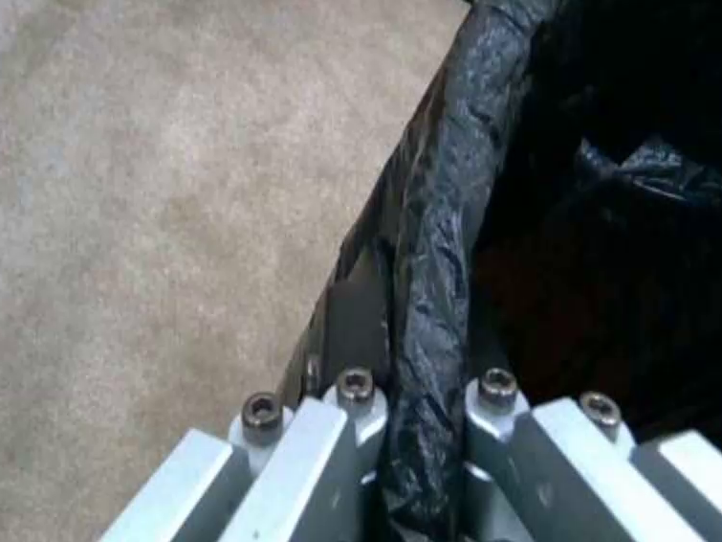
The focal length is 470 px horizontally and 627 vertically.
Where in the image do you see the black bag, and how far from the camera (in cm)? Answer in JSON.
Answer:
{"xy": [439, 247], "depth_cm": 10.1}

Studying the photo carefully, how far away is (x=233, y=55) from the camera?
69.9 cm

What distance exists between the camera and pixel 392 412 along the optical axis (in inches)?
3.61

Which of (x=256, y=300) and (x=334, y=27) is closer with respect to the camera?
(x=256, y=300)

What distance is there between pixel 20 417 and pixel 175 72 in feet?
1.287

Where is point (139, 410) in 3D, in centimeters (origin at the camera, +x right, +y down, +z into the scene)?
(-19.9, 9.4, 41.4)

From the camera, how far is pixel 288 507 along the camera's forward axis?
0.225 feet

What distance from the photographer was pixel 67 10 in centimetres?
60.2

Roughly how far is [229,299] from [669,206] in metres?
0.413

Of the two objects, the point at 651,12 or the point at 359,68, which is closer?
the point at 651,12

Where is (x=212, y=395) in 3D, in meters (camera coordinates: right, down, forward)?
(-0.143, 0.090, 0.447)

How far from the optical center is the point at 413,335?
0.311ft

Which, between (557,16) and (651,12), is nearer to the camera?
(557,16)

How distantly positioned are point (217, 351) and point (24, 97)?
316 mm

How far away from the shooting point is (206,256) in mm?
518

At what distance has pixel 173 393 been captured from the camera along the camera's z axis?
43.4cm

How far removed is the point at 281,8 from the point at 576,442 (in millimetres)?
837

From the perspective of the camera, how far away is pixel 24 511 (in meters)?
0.345
